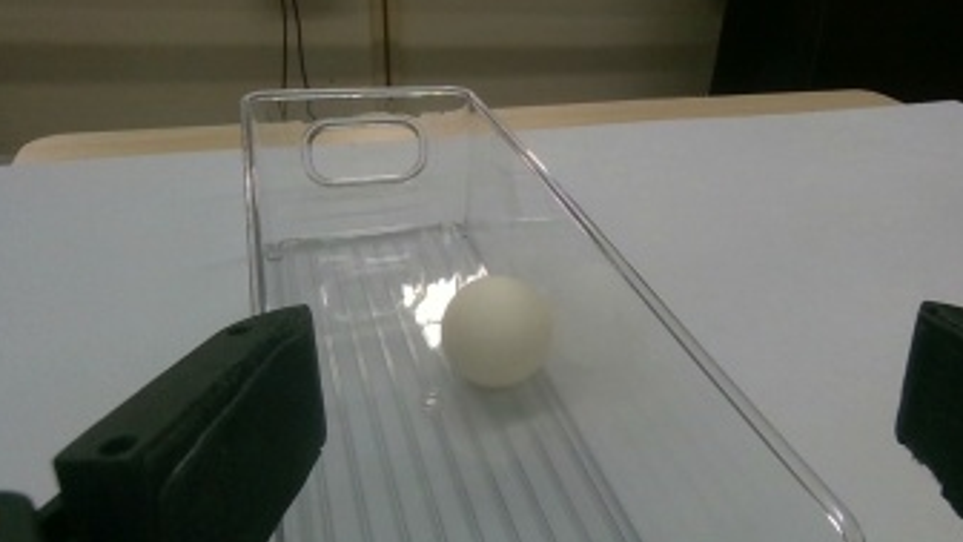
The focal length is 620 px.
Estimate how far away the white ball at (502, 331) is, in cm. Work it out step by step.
Real span ≈ 4.0 cm
Endpoints: (442, 331), (551, 331)
Span in pixels = 551 - 442 = 109 px
Distance from the camera = focal length × real span / span in pixels = 620 × 4.0 / 109 = 22.8 cm
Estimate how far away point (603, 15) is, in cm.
156.9
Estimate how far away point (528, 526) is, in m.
0.187
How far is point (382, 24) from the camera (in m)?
1.371
